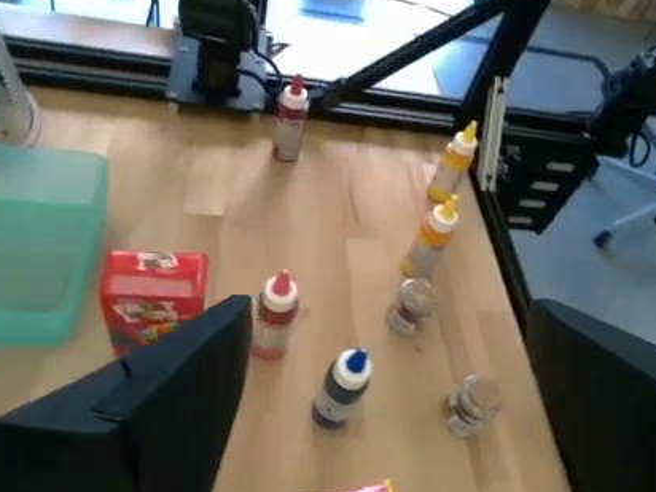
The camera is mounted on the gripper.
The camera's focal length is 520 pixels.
**Relative to the red-capped spice jar near (x=277, y=296), does the gripper go toward or away from it when sliding slightly left in the camera's view?**
toward

**Would someone who claims the red box near (x=153, y=281) lies left of the image centre be mistaken?**
no

